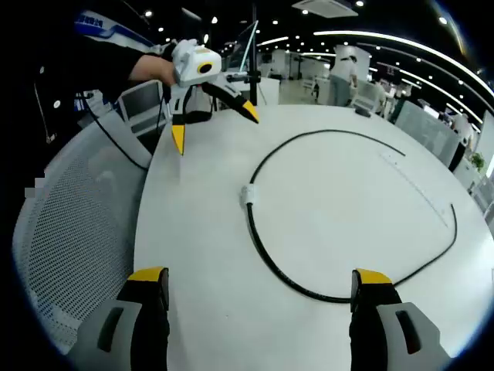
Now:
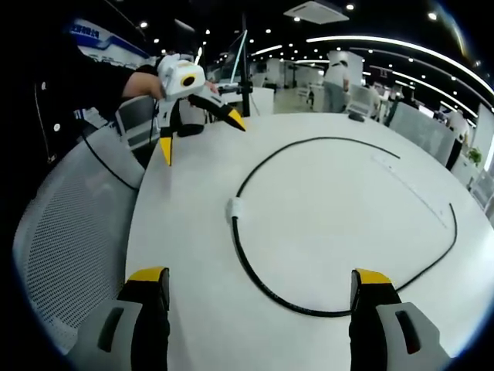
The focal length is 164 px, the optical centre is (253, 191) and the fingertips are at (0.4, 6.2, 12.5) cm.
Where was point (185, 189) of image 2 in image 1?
[196, 176]
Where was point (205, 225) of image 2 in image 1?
[219, 211]
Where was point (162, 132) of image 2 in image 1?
[174, 119]
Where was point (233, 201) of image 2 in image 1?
[247, 187]
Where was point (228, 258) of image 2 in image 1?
[242, 245]
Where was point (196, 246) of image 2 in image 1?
[210, 233]
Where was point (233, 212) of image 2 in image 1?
[248, 199]
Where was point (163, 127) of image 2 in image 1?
[175, 114]
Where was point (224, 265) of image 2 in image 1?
[236, 253]
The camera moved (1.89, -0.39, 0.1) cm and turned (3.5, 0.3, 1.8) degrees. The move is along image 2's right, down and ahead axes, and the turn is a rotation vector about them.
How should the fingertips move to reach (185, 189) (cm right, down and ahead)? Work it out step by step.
In image 1: (196, 176)
Lens distortion: too large to triangulate
Depth by eye ≈ 27.9 cm
Right of the camera ≈ -12.3 cm
Down from the camera ≈ -0.3 cm
From the fingertips = (right, down, depth) − fingertips = (-12.3, -0.3, 27.9) − (0.4, 6.2, 12.5) = (-12.7, -6.5, 15.4) cm
Between the fingers? no
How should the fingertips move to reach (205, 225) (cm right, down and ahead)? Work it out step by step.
In image 1: (219, 211)
Lens distortion: small
Corrected for the turn = (219, 211) rotated by (-3.5, -0.3, -1.8) degrees = (219, 222)
Parallax in x = 219 − 205 = 14 px
Pixels from centre = 219 − 253 = -34 px
Depth = (focal length × move right − pixels from centre × move ahead) / parallax = (164 × 1.89 − (-34) × 0.1) / 14 = (309.96 − (-3.4)) / 14 = 313.36 / 14 = 22.4 cm
Right of the camera ≈ -6.8 cm
Down from the camera ≈ 4.8 cm
From the fingertips = (right, down, depth) − fingertips = (-6.8, 4.8, 22.4) − (0.4, 6.2, 12.5) = (-7.2, -1.4, 9.9) cm
Between the fingers? no
